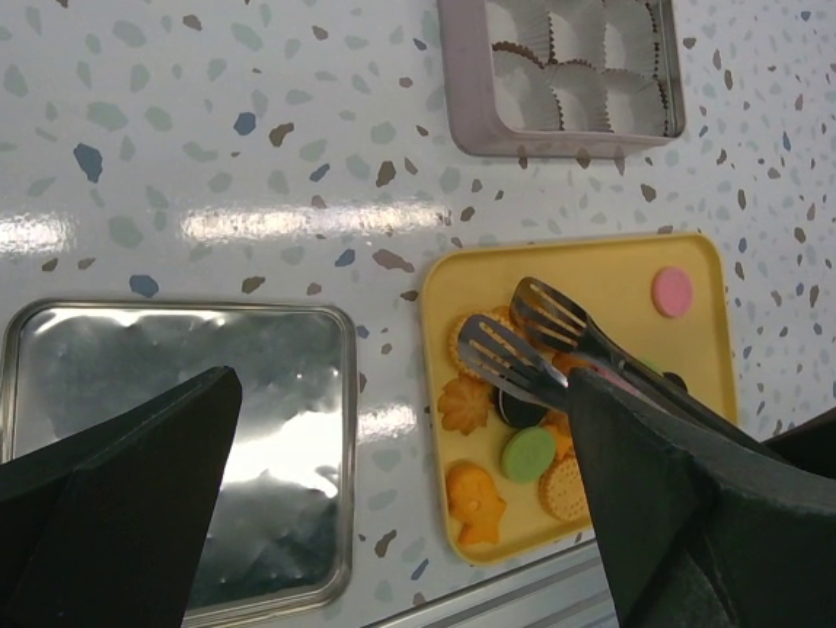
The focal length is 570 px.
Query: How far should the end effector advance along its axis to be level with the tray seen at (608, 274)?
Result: For the fingertips to be even with the tray seen at (608, 274), the arm must advance 23.6 cm.
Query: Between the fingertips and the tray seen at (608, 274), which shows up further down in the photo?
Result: The fingertips are further down in the photo.
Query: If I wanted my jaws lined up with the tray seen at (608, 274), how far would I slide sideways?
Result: The left-right offset of the tray seen at (608, 274) with respect to the end effector is 15.5 cm right.
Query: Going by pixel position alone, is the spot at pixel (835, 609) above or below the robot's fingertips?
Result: The spot at pixel (835, 609) appears below the robot's fingertips in the photo.
